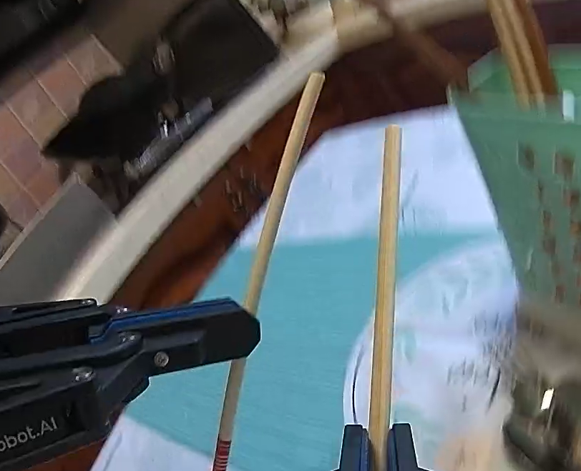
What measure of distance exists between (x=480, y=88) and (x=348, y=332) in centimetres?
18.3

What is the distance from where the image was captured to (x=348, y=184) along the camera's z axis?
45.8cm

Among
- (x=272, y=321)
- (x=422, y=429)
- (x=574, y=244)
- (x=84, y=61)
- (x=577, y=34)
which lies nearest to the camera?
(x=574, y=244)

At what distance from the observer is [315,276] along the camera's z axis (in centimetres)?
36.2

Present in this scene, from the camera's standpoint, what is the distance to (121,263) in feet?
1.618

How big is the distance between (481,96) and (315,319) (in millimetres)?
209

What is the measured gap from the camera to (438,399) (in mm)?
213

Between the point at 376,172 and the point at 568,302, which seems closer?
the point at 568,302

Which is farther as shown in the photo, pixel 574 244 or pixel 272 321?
pixel 272 321

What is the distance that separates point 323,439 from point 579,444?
0.477 feet

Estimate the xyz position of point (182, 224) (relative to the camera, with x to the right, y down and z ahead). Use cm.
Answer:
(-14.4, -1.8, 57.5)

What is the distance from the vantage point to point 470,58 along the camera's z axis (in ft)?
2.303

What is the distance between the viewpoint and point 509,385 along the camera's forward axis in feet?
0.644

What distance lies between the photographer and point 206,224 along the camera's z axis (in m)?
0.606

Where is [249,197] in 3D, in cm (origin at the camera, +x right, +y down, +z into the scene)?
(-6.3, -5.9, 67.1)

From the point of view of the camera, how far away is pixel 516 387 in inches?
7.51

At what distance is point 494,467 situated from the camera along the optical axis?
0.548ft

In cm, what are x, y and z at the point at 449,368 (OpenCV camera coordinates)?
(8.9, 7.3, 22.5)

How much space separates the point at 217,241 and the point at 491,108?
0.503 m

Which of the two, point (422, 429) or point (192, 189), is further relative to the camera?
point (192, 189)

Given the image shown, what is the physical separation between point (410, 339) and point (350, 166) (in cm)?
27.3

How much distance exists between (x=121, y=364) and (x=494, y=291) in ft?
0.731

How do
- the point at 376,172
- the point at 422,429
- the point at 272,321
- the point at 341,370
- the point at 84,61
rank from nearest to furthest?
the point at 422,429, the point at 341,370, the point at 272,321, the point at 376,172, the point at 84,61
